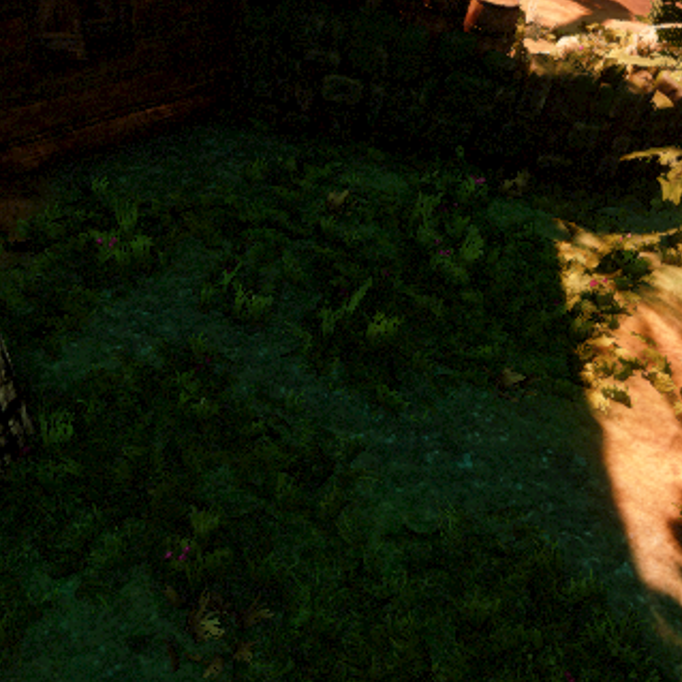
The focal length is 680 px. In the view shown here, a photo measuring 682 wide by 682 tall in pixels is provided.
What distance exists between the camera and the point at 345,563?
4202 mm

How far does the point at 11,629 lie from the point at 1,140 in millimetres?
4760

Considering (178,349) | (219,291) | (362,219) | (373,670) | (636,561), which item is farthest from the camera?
(362,219)

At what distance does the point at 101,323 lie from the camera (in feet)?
18.1

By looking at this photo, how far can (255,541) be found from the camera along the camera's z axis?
4252 mm

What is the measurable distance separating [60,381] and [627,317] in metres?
5.12

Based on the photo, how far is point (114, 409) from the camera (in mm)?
4853

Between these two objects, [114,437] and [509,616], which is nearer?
[509,616]

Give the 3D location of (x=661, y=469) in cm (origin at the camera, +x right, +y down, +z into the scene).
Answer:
(249, 102, 534)

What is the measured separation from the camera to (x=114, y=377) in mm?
5083

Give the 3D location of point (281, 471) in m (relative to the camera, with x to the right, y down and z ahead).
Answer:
(-0.42, 0.92, 4.66)

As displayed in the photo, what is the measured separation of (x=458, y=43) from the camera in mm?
7506

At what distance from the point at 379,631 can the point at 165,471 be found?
5.70 feet

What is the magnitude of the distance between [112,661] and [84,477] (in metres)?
1.23

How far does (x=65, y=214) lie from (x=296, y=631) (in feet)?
15.1

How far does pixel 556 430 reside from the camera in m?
5.42

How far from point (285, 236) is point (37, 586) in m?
4.06

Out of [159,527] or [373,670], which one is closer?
[373,670]

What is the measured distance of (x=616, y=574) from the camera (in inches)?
179

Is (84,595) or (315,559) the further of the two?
(315,559)

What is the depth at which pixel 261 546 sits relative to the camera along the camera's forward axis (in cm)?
424

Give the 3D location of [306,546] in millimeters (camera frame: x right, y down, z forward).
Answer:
(-225, 1339, 4288)

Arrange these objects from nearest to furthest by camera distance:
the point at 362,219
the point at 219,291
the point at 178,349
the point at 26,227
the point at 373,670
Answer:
the point at 373,670 < the point at 178,349 < the point at 219,291 < the point at 26,227 < the point at 362,219
